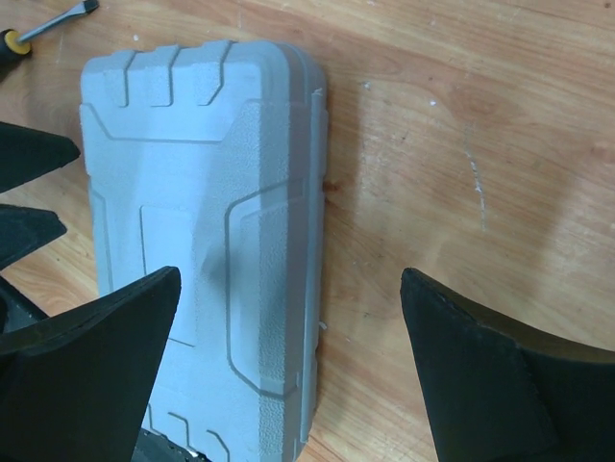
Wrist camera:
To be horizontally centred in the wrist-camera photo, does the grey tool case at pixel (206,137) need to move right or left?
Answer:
Right.
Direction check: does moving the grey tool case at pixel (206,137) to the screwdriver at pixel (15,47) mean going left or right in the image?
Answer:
Left.
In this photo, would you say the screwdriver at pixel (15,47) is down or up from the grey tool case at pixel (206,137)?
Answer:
Up.
